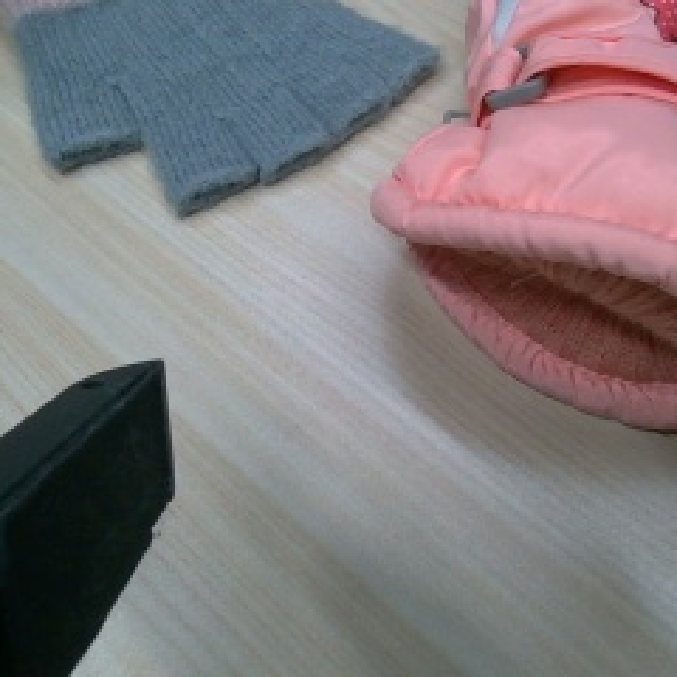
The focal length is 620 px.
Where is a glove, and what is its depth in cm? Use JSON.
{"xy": [229, 86], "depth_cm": 18.9}
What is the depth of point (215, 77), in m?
0.192
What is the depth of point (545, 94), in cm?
12.8
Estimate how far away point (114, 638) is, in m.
0.119
